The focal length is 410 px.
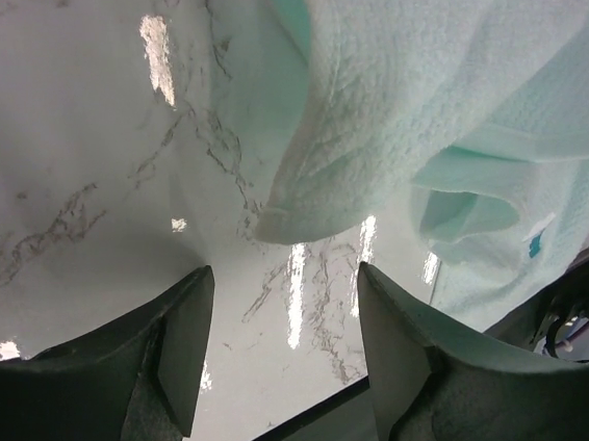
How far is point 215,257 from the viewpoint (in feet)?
0.493

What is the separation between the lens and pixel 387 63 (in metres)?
0.099

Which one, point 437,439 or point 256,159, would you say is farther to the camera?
point 256,159

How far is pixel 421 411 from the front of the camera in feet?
0.264

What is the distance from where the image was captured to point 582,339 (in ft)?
1.597

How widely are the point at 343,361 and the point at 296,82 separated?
0.165m

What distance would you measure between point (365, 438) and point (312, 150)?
264mm

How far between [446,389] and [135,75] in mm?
104

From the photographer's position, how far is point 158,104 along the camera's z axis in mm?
115

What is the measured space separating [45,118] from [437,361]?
0.347 feet

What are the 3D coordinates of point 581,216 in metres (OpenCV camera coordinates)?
(0.237, -0.003, 0.339)

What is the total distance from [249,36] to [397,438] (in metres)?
0.117

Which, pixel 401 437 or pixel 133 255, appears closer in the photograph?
pixel 401 437

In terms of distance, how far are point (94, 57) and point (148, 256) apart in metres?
0.062

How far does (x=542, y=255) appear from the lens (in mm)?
340

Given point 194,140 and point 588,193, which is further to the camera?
point 588,193

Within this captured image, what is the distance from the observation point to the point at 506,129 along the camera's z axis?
0.616 ft

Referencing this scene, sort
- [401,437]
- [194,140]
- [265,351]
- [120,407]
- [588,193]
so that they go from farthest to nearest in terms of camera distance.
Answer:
[588,193]
[265,351]
[194,140]
[401,437]
[120,407]

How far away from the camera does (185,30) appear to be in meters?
0.110

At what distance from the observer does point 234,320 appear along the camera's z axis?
171 mm

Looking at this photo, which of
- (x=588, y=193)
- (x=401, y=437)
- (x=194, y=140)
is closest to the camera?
(x=401, y=437)

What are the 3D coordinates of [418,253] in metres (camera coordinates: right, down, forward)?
(0.070, 0.019, 0.231)

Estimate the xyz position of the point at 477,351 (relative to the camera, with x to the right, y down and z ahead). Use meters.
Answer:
(0.035, 0.025, 0.078)
